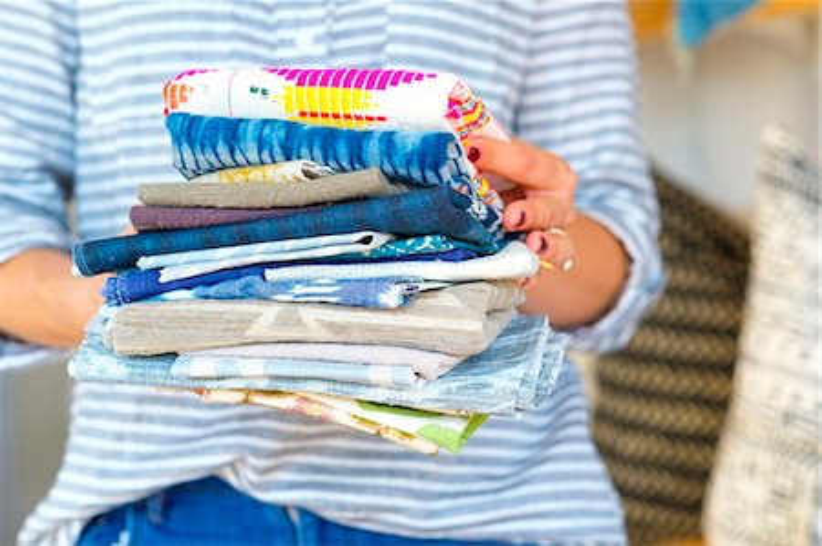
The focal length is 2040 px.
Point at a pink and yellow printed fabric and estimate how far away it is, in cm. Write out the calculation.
Position in the image: (342, 101)
Edges: (167, 83), (506, 134)
Size in pixels = √((506 − 167)² + (134 − 83)²) = 343 px
Physical size ≈ 20.0 cm
Depth = focal length × physical size ÷ size in pixels = 2040 × 20.0 ÷ 343 = 119.0 cm
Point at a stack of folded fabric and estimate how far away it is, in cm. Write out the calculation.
Position in the image: (326, 258)
Edges: (81, 243), (563, 338)
Size in pixels = √((563 − 81)² + (338 − 243)²) = 491 px
Physical size ≈ 28.5 cm
Depth = focal length × physical size ÷ size in pixels = 2040 × 28.5 ÷ 491 = 118.4 cm
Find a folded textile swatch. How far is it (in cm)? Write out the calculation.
Position in the image: (441, 395)
Edges: (72, 369), (558, 373)
Size in pixels = √((558 − 72)² + (373 − 369)²) = 486 px
Physical size ≈ 28.6 cm
Depth = focal length × physical size ÷ size in pixels = 2040 × 28.6 ÷ 486 = 120.0 cm
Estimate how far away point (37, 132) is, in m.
1.48
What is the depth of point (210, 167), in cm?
122.2
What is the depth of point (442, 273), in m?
1.17
